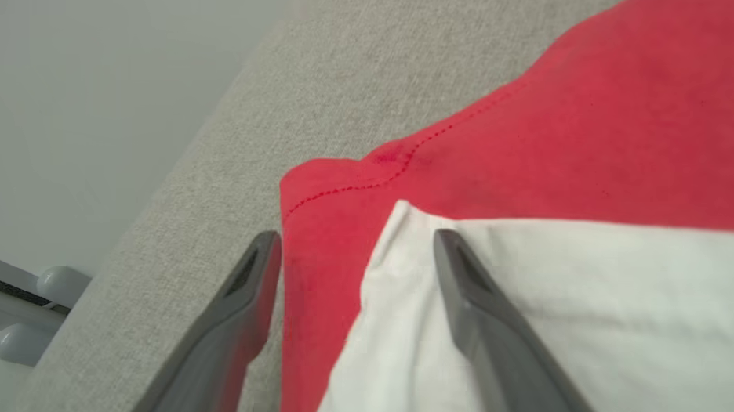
[INFO] est. distance the surface at (411, 90) to the surface at (198, 17): 448mm.
[INFO] depth reading for the surface at (320, 175): 149mm.
[INFO] viewer distance to the surface at (198, 17): 493mm.
[INFO] range to the surface at (12, 88): 386mm.
[INFO] the surface at (12, 88) to the surface at (320, 175) straight line: 436mm.
[INFO] camera depth of the surface at (351, 124): 165mm.
[INFO] farther item, the surface at (411, 90) vs the surface at (56, 93): The surface at (56, 93).
